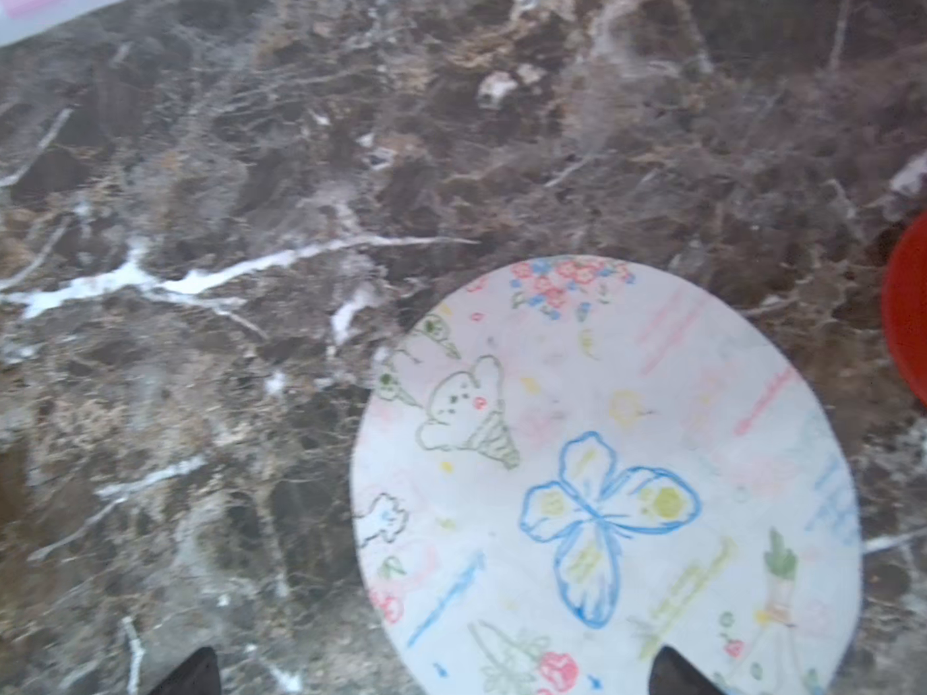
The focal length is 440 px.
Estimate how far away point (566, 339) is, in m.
0.170
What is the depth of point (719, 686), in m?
0.153
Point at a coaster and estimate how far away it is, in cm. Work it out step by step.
Location: (604, 500)
Edges: (355, 533), (854, 489)
Size in pixels = sqrt((854 - 355)^2 + (533 - 489)^2) = 501 px
Real size: about 17.9 cm
Distance from the camera = focal length * real size / size in pixels = 440 * 17.9 / 501 = 15.7 cm
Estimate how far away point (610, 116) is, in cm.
17.9
